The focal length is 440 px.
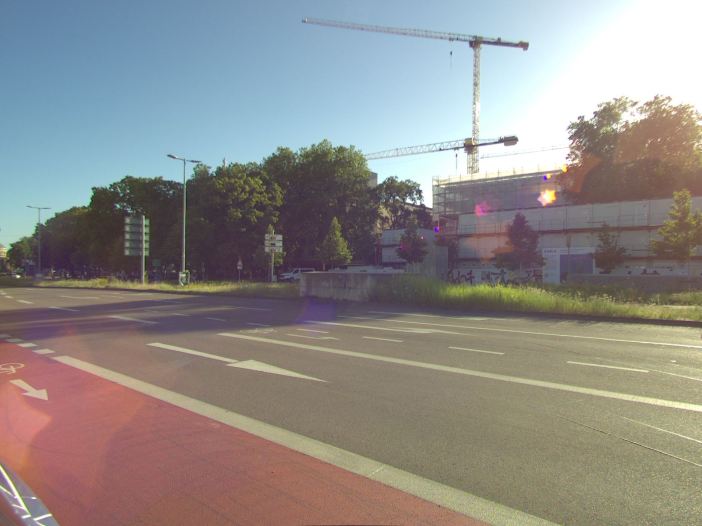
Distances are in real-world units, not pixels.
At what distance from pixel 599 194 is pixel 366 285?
4677 cm

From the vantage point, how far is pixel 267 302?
18.8 meters

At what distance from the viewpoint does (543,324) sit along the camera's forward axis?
10550 millimetres

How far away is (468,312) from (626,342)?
18.2 ft

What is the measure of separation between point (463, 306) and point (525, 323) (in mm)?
3140

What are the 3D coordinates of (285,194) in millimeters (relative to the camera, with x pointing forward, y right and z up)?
(70460, -10451, 10705)

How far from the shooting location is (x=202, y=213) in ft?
201

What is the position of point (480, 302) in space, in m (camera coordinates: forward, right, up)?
(13.49, 3.99, -1.17)

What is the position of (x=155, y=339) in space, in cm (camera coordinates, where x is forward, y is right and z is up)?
(945, -422, -159)

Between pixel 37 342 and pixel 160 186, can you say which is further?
pixel 160 186

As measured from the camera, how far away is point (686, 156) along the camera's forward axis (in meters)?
45.2

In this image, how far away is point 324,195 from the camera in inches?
2983

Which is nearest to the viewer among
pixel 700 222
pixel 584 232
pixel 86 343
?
pixel 86 343

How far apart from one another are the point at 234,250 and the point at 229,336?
53.9 meters

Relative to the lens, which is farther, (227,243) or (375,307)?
(227,243)

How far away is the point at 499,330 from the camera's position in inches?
381

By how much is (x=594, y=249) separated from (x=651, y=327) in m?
37.6

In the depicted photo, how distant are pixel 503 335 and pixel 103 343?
8.22 m

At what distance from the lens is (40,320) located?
13415 mm

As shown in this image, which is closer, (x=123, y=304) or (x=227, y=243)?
(x=123, y=304)

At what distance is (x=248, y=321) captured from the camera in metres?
12.3

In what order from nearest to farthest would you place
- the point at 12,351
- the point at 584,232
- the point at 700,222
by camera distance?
the point at 12,351
the point at 700,222
the point at 584,232

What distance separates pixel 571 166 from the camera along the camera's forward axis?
59.8 metres
